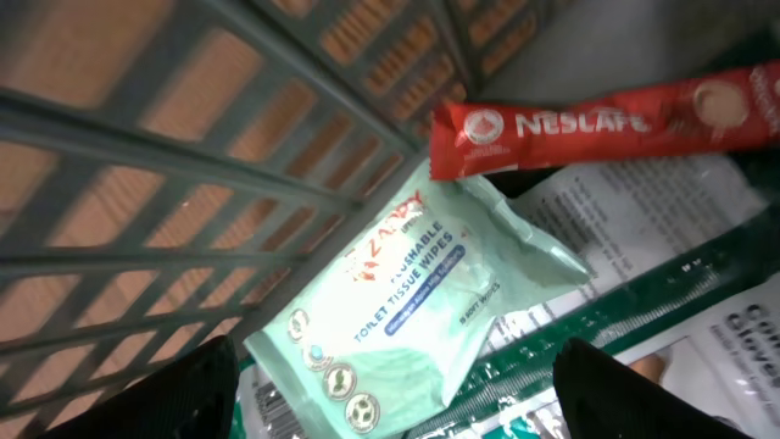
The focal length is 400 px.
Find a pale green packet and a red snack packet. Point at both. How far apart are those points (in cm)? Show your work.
Pale green packet: at (367, 349), depth ≈ 15.5 cm
Red snack packet: at (713, 114), depth ≈ 13.9 cm
Difference in the image plane ≈ 15.2 cm
Depth difference = 15.5 - 13.9 = 1.6 cm
Straight-line distance = sqrt(difference in the image plane^2 + depth difference^2) = sqrt(15.2^2 + 1.6^2) = 15.3 cm
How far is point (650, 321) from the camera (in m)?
0.146
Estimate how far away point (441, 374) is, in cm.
15.0
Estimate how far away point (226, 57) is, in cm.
7.8
